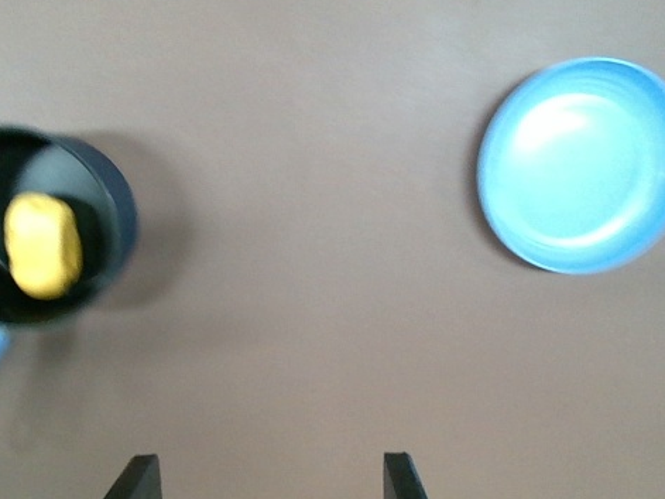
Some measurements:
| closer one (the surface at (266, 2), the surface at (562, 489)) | The surface at (266, 2) |
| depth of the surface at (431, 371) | 22.4 in |
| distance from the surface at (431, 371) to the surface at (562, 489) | 8.3 in |
